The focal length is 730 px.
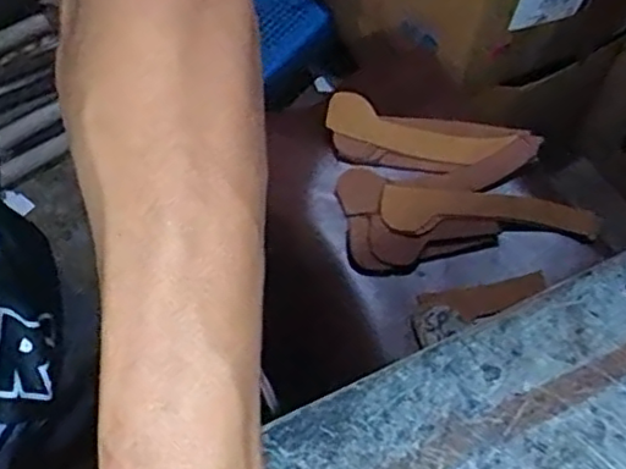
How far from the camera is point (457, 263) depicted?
73.4 cm

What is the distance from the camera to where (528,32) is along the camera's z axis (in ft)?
4.059

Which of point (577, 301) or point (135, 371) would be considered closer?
point (135, 371)

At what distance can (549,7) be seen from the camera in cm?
119.2

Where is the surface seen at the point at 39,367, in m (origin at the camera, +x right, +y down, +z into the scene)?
(-0.178, 0.086, 0.472)

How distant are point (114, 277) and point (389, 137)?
591 mm

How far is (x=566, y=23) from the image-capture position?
4.056 ft

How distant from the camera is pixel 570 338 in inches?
16.18

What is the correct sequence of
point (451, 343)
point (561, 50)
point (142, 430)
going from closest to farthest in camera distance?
point (142, 430), point (451, 343), point (561, 50)

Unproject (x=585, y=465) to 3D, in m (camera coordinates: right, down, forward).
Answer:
(0.142, 0.121, 0.385)

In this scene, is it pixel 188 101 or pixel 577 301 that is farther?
pixel 577 301

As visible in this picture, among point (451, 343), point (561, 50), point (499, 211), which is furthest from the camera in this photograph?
point (561, 50)

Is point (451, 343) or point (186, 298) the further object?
point (451, 343)

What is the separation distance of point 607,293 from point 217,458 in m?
0.278

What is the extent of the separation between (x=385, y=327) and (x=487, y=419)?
32.2 cm

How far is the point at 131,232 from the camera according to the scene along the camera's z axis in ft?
0.763

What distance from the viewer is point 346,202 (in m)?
0.772

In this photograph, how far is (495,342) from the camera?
1.335 ft

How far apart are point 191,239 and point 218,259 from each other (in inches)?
0.44

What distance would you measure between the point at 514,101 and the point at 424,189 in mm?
716

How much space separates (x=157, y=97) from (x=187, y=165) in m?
0.023

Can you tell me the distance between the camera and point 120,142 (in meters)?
0.232

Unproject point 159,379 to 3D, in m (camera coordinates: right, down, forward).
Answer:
(-0.049, 0.046, 0.231)
